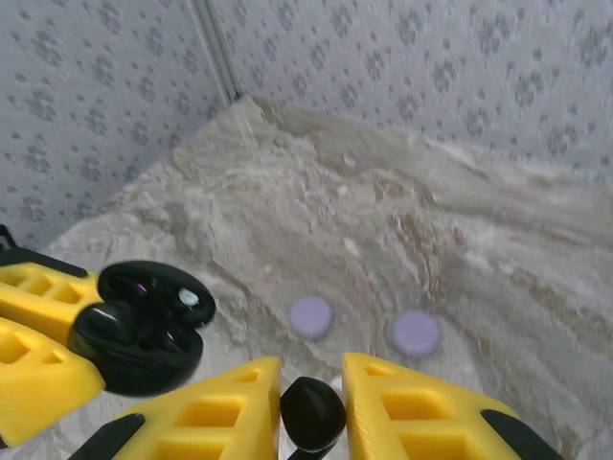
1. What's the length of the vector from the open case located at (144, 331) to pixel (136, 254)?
Roughly 18.0 in in a straight line.
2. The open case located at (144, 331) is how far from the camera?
Looks like 5.5 in.
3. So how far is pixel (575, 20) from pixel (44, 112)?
Estimated: 29.1 in.
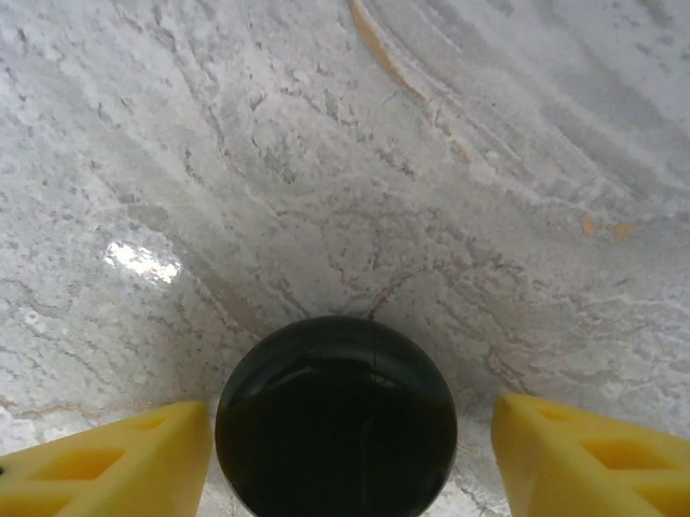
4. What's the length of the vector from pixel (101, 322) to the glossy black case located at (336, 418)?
Roughly 2.3 in in a straight line.
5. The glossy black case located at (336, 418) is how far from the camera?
Looks like 3.1 in.
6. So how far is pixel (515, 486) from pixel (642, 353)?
Estimated: 1.7 in.
